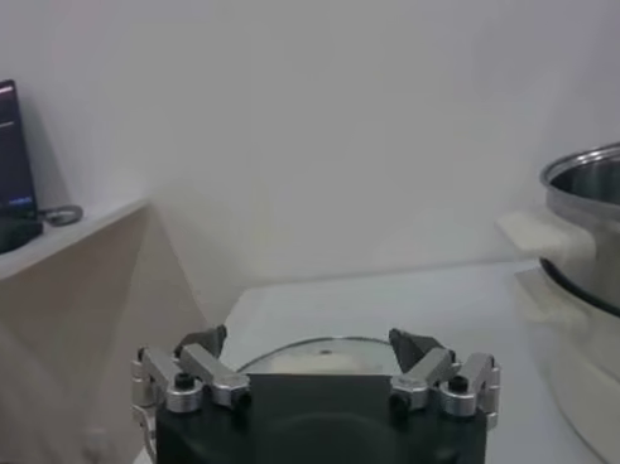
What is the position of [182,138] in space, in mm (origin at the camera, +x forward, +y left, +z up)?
(765, 238, 175)

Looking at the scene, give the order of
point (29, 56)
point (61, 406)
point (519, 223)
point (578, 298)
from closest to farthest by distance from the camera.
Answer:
1. point (578, 298)
2. point (519, 223)
3. point (29, 56)
4. point (61, 406)

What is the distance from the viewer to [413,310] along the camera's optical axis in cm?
61.1

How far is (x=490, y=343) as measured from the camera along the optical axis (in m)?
0.51

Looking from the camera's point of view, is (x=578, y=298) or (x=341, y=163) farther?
(x=341, y=163)

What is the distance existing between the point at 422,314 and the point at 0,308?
997mm

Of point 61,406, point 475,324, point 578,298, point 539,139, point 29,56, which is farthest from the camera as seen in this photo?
point 61,406

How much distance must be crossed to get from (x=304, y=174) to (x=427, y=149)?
21.1 cm

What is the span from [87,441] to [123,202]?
697mm

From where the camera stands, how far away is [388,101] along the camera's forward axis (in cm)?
68.4

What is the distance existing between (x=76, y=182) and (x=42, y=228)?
0.24 meters

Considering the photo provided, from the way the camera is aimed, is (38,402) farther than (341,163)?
Yes

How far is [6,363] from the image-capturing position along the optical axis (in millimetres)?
1030

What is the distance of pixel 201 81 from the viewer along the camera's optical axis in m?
0.73

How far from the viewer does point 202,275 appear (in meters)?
0.84

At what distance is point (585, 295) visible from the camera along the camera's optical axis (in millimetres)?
292

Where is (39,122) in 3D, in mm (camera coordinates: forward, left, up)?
(814, 547, 221)

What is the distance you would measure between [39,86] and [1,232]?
0.39m

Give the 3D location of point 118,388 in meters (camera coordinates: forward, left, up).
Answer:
(0.977, 0.463, -0.378)

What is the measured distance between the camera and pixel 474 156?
68.4cm

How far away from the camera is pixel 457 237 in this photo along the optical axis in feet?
2.36

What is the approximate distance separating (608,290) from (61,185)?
0.92 meters

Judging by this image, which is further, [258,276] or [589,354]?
[258,276]
